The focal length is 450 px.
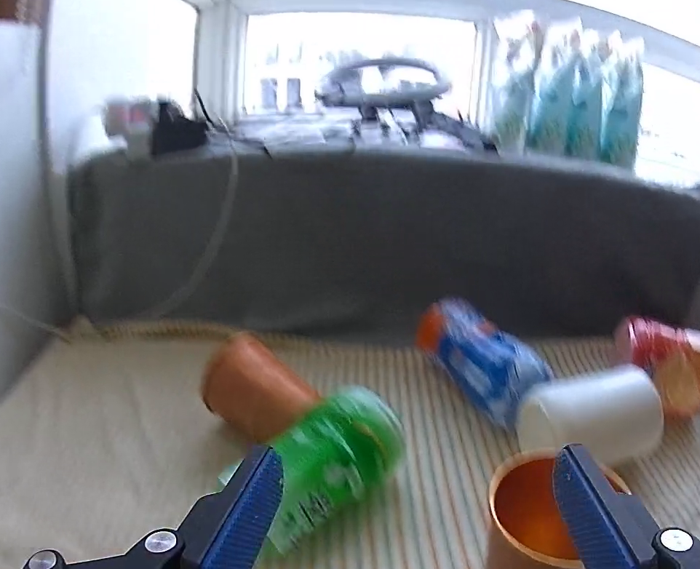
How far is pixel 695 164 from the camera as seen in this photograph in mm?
1147

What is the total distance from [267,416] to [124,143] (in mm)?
368

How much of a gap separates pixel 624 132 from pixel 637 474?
0.543 metres

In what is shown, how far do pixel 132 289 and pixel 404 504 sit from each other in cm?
40.5

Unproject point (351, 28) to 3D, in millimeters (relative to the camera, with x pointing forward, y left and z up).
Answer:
(1105, 22, 712)

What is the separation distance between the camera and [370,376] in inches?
16.42

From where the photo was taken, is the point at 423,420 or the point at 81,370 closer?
the point at 423,420

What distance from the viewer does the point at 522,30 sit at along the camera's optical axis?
550 millimetres

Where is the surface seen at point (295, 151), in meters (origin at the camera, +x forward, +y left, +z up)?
(0.455, 0.059, 0.139)

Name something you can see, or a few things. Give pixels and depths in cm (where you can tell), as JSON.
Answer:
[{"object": "blue bottle", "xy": [486, 365], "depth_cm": 33.9}, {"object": "green bottle", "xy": [332, 474], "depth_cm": 24.5}, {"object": "white cup", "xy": [590, 420], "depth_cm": 25.9}, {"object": "orange metallic cup", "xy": [525, 539]}]

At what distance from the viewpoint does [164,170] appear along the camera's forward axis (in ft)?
1.522

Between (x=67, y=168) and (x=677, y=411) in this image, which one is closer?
(x=677, y=411)

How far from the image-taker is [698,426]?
0.314 metres

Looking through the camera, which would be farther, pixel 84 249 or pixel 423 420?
pixel 84 249

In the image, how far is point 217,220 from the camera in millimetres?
475

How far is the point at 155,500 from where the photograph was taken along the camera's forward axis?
27.1 cm

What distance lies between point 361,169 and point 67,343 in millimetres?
398

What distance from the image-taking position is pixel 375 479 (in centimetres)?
26.6
